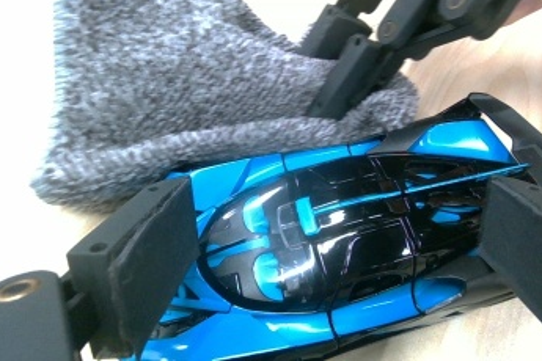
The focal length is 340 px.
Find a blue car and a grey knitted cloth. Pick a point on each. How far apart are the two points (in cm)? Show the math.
Blue car: pixel (340, 262), depth: about 9.2 cm
Grey knitted cloth: pixel (187, 88), depth: about 11.5 cm
Difference in the image plane: about 7.2 cm
Depth difference = 11.5 - 9.2 = 2.3 cm
Straight-line distance = sqrt(difference in the image plane^2 + depth difference^2) = sqrt(7.2^2 + 2.3^2) = 7.6 cm
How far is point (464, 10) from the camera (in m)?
0.097
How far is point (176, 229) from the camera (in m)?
0.079
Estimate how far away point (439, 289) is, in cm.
9.6
